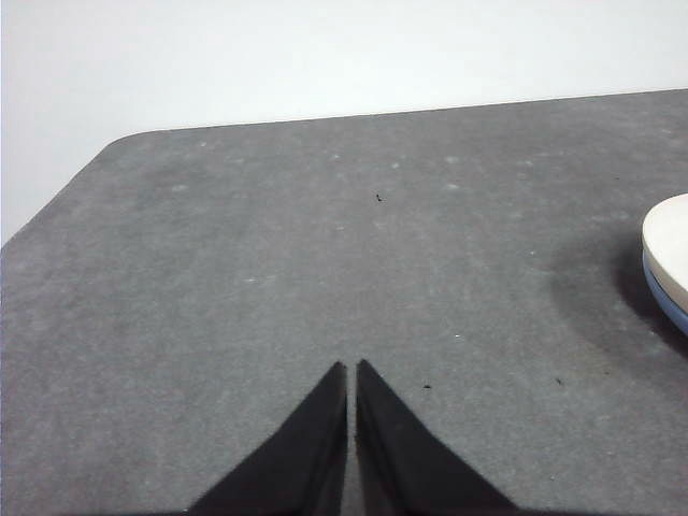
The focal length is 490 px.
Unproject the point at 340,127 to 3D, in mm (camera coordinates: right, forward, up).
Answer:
(-16, 673, 181)

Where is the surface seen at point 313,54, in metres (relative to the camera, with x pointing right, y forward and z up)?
(-0.052, 0.663, 0.277)

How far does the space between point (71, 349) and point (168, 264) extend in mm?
102

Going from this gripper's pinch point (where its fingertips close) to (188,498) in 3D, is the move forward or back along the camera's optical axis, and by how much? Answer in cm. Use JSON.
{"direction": "forward", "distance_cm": 10.3}

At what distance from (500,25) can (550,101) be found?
13.4 centimetres

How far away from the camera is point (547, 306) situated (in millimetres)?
326

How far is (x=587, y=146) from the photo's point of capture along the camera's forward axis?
0.563 metres

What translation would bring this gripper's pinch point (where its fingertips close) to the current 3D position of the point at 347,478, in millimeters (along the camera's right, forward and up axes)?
(-3, 108, -74)

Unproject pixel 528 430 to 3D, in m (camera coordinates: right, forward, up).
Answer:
(0.088, 0.246, -0.086)

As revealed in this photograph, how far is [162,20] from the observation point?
0.628 metres

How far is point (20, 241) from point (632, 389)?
497mm

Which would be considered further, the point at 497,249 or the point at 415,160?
the point at 415,160

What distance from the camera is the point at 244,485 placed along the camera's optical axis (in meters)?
0.072

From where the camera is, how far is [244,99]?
0.687m

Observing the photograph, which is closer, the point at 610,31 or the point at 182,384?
the point at 182,384

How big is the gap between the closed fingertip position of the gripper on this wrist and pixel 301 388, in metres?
0.164

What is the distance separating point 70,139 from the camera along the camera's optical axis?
0.693 metres

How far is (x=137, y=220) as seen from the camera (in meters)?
0.471

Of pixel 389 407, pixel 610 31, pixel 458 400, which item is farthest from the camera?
pixel 610 31

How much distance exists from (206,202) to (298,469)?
45.0 cm

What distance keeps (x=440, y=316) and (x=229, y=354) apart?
0.138 meters

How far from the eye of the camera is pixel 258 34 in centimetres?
64.5

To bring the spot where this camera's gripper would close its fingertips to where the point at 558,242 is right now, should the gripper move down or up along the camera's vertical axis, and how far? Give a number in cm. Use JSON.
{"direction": "up", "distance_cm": 4.3}

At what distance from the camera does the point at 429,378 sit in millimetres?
278

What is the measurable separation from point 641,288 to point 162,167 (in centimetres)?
50.9

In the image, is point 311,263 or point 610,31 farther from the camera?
point 610,31

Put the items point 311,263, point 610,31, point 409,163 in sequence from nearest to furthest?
1. point 311,263
2. point 409,163
3. point 610,31
